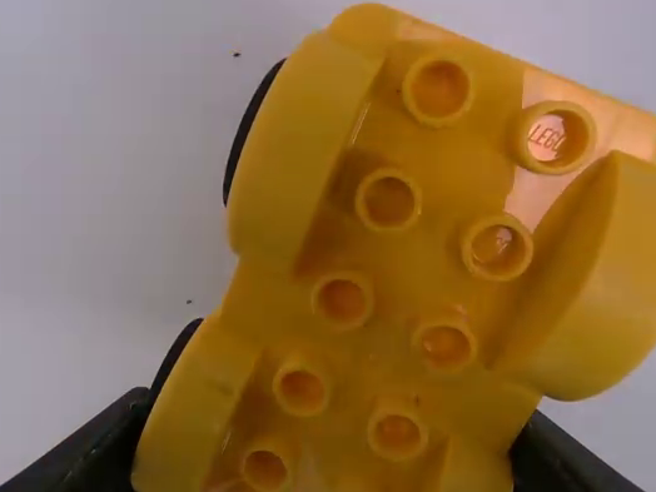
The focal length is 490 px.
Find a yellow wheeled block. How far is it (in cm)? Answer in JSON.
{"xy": [389, 273], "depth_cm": 7.0}
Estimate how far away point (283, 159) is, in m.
0.062
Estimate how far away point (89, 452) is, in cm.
6.8
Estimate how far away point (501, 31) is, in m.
0.118
